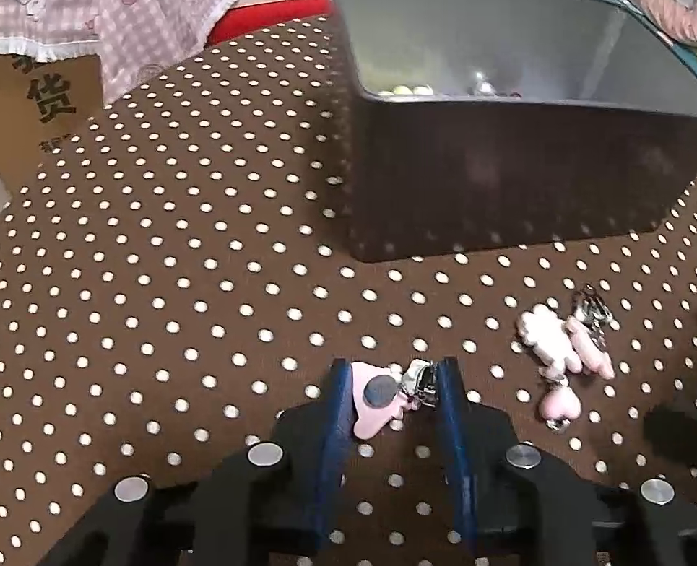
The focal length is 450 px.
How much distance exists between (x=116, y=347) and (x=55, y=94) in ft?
2.647

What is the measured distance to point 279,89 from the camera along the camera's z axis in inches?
8.30

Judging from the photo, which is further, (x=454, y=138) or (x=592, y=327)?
(x=592, y=327)

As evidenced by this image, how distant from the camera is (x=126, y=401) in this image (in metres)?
0.129

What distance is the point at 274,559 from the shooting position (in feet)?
0.349

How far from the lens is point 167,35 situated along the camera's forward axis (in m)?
0.610

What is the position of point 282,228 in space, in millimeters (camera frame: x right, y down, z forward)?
(-25, -20, 165)

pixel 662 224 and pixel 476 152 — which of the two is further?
pixel 662 224

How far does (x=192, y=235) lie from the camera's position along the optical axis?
0.535 ft

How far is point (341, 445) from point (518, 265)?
9.8 centimetres

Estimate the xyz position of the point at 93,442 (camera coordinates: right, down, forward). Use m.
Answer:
(-0.083, 0.051, 0.121)

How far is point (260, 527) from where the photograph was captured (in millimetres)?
69

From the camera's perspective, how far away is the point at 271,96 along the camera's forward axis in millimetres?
209

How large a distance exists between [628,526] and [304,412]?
7.3 cm

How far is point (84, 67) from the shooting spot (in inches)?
25.20

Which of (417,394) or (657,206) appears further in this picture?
(657,206)

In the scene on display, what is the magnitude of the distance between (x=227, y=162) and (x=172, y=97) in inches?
2.65

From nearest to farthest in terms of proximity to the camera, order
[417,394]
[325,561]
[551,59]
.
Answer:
[325,561]
[417,394]
[551,59]

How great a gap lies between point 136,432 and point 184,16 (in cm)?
95.3

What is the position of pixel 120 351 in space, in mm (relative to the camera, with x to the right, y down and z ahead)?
(-78, 24, 138)

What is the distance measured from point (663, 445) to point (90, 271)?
201mm

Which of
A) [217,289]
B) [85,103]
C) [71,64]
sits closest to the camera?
[217,289]

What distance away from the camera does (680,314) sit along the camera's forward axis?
14.6 centimetres
